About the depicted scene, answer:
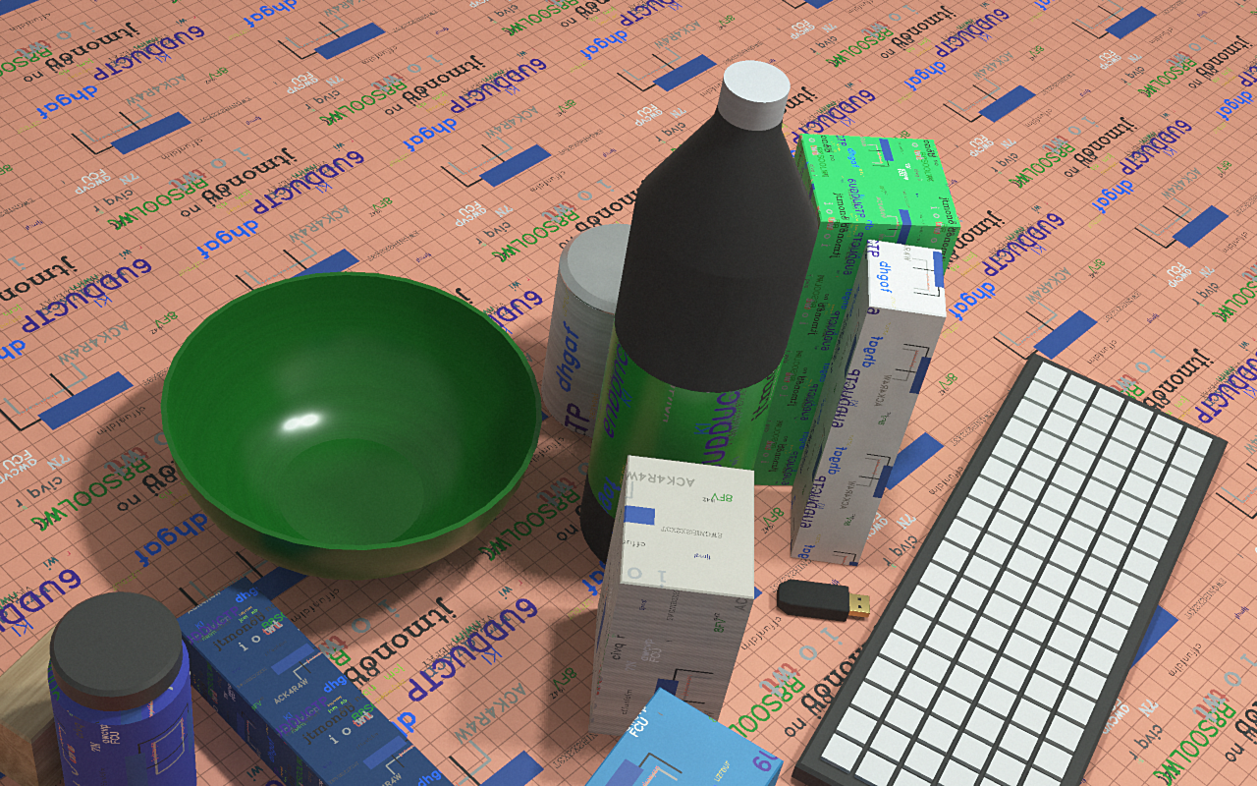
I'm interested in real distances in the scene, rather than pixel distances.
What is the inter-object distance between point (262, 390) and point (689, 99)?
0.425m

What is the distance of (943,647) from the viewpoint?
3.284ft

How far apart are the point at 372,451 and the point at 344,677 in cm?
18.1

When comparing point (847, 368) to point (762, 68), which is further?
point (847, 368)

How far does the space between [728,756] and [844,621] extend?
268 mm

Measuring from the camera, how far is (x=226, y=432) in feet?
3.370

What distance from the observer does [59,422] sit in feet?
3.440

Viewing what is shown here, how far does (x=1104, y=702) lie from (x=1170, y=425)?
219mm

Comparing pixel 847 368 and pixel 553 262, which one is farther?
pixel 553 262

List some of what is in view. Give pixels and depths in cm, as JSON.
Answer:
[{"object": "keyboard", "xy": [1022, 596], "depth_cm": 103.3}, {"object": "jar", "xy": [122, 694], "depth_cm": 79.3}]

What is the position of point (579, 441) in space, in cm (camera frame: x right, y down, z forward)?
(-2.8, 2.8, 109.1)

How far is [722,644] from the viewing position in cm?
89.5

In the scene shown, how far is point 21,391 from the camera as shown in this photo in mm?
1061

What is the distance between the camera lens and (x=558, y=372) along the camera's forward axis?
1070mm

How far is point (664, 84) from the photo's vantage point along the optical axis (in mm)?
1334

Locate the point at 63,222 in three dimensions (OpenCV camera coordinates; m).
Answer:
(-0.349, -0.105, 1.158)

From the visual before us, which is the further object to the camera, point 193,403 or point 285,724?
point 193,403

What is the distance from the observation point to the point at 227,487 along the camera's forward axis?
3.311ft
